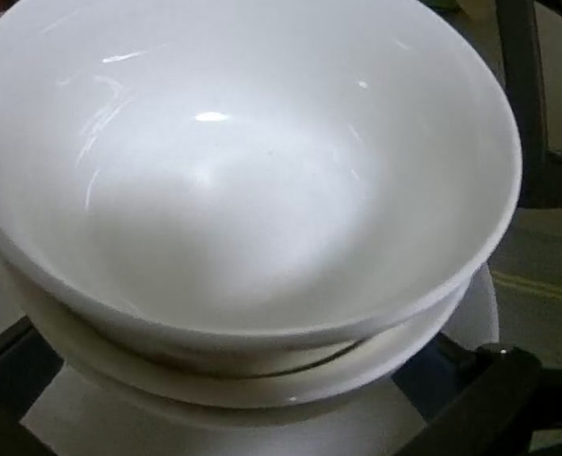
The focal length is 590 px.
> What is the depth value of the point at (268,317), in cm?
12.9 centimetres.
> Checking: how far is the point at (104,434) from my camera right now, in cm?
17.6 centimetres.
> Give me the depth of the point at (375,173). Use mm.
147 millimetres.
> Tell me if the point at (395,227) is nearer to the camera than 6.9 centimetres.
No.
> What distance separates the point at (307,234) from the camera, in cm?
14.4 centimetres.
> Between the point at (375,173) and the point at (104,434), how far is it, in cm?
11.6 centimetres.
